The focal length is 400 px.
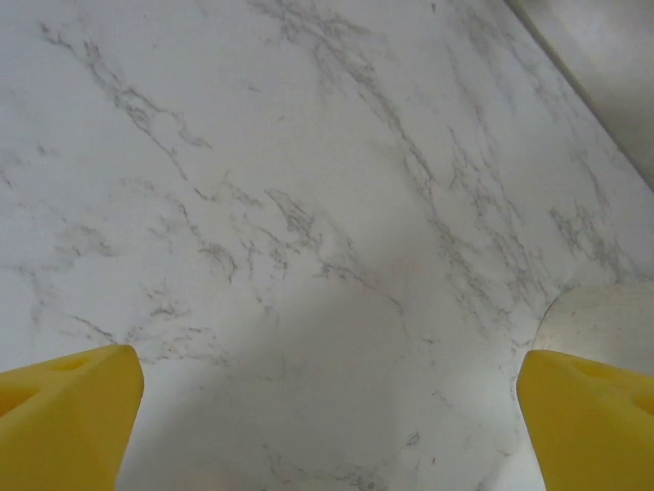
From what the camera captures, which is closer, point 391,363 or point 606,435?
point 606,435

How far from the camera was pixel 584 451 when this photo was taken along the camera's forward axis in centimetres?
7.2

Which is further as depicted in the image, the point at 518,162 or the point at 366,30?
the point at 518,162

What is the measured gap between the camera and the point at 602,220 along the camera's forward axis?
0.466 metres

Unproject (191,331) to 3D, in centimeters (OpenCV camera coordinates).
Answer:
(-7.3, 4.8, 21.8)

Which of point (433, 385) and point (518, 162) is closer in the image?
point (433, 385)

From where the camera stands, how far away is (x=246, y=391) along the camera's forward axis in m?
0.230

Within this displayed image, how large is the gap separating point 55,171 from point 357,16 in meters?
0.237

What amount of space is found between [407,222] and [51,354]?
236mm

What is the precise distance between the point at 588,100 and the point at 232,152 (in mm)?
475

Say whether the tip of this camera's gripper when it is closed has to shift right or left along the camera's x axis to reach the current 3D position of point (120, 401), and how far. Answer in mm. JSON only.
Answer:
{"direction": "left", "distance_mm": 46}

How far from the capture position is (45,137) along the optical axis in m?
0.193

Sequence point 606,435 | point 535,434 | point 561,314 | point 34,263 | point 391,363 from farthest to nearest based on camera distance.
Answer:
point 561,314, point 391,363, point 34,263, point 535,434, point 606,435

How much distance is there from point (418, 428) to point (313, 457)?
3.45 inches

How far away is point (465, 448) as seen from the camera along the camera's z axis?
1.025 feet

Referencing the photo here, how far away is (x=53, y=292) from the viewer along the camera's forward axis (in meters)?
0.188

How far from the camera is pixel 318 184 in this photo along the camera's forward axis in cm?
27.0

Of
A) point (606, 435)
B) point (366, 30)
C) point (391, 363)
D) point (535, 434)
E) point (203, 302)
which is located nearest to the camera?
point (606, 435)

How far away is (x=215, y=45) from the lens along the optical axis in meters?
0.244

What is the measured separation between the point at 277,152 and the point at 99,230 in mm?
113

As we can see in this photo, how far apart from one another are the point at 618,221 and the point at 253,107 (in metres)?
0.472

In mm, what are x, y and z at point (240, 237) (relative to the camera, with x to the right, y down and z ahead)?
(-51, -4, 238)

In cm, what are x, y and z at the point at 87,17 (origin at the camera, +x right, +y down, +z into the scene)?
(-12.6, -11.9, 20.9)

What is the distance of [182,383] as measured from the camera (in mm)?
212

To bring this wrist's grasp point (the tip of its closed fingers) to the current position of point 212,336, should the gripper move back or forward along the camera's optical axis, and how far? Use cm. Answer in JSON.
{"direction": "forward", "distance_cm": 12.8}

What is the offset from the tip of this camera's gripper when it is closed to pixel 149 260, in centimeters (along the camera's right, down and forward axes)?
(-9.4, -2.1, 11.6)

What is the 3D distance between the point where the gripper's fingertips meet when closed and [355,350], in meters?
0.181
